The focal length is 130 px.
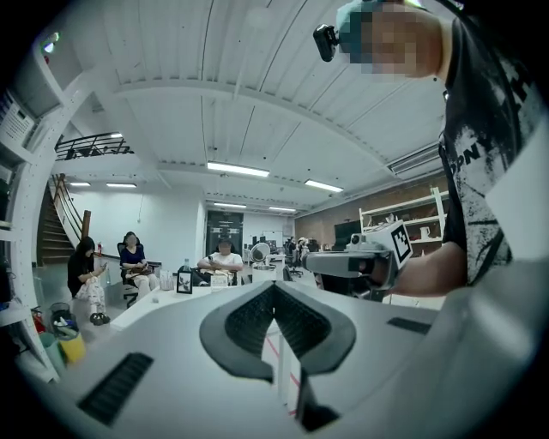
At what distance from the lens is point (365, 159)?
8.142 feet

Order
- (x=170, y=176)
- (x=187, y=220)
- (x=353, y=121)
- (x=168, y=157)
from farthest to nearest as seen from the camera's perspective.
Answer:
1. (x=187, y=220)
2. (x=170, y=176)
3. (x=168, y=157)
4. (x=353, y=121)

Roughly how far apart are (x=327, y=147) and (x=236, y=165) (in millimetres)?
1811

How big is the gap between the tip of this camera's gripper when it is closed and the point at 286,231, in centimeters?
531.0

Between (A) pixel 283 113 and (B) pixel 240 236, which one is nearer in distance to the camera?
(A) pixel 283 113

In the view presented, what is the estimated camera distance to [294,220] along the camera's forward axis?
18.901 feet

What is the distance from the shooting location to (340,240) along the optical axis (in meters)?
3.61

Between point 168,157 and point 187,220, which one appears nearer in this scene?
point 168,157

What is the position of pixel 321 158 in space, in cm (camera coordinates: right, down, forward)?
(104.9, -135.8, 262.9)

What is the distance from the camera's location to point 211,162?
6.856 ft

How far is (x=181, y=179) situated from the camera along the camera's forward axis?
333.2cm

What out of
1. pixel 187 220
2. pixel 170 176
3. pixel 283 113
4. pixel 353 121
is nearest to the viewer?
pixel 283 113

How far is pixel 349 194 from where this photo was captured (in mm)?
4273

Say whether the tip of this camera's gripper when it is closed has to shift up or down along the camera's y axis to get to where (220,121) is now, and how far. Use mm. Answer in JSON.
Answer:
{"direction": "up", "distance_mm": 1579}

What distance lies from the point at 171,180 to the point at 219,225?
2365 mm

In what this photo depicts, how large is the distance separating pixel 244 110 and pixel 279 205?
12.079 feet

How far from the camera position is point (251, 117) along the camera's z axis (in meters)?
1.65

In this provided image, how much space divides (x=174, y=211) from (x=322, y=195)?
493.5 centimetres

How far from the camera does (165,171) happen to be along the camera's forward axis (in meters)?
2.65

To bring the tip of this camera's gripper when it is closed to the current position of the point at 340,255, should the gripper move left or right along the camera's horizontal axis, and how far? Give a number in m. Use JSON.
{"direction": "right", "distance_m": 0.086}

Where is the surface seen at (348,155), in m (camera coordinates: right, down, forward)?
(1.631, -1.392, 2.436)

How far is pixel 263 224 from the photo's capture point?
16.777 feet

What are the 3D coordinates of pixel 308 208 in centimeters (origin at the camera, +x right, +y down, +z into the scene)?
(139.0, -42.3, 511.8)

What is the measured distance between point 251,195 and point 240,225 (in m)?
1.36

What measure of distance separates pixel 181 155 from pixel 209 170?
2.410ft

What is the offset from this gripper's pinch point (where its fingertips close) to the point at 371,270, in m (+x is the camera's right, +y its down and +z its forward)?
(0.145, 0.027, 0.057)

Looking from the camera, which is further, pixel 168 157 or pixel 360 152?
pixel 168 157
